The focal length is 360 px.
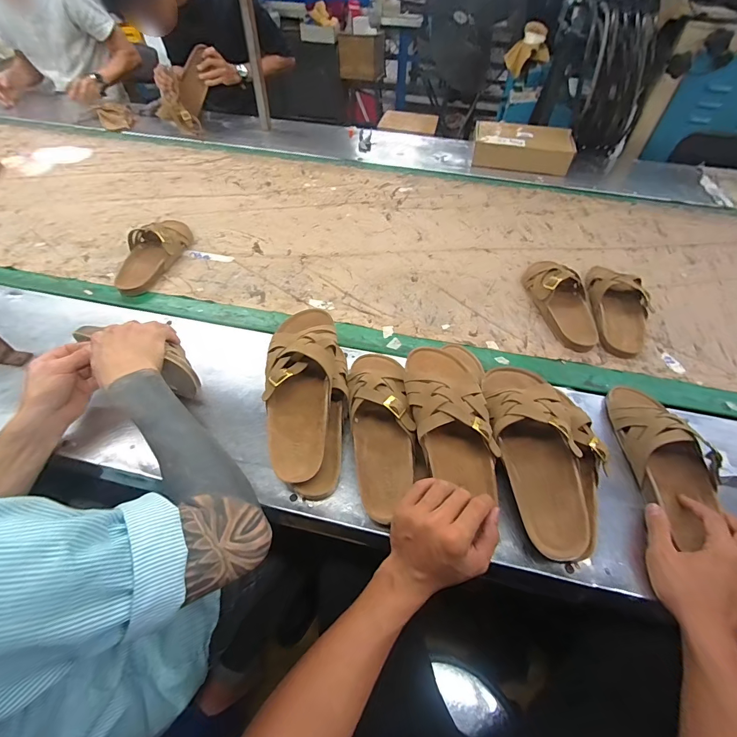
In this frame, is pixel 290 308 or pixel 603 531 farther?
pixel 290 308

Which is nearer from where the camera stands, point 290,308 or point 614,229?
point 290,308

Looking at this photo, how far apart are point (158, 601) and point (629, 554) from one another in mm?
524

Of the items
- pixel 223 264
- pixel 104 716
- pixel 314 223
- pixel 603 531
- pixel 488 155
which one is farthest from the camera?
pixel 488 155

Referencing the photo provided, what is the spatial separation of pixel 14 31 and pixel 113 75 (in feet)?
1.08

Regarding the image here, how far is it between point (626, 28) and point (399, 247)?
0.92m

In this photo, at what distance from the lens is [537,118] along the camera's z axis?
1.32 m

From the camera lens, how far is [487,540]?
0.42 m

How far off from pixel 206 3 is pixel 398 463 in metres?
1.74

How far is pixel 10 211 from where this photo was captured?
91.9 centimetres

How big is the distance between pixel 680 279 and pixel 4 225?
63.18 inches

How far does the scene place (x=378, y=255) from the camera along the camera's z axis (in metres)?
0.85

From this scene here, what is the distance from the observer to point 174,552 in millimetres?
305

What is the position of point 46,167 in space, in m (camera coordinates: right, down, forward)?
(-0.951, -0.593, 1.070)

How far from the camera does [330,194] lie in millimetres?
1033

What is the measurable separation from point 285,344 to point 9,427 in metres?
0.37

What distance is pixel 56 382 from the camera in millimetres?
482

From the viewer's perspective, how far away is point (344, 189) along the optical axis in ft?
3.47

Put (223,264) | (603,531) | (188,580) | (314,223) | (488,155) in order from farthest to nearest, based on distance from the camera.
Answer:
(488,155) → (314,223) → (223,264) → (603,531) → (188,580)

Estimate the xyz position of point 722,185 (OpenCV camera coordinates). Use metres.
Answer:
(1.142, -0.590, 1.170)

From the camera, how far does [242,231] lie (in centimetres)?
88.7

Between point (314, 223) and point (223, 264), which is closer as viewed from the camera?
point (223, 264)

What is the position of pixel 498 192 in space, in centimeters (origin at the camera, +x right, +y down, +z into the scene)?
(38.2, -51.6, 106.4)
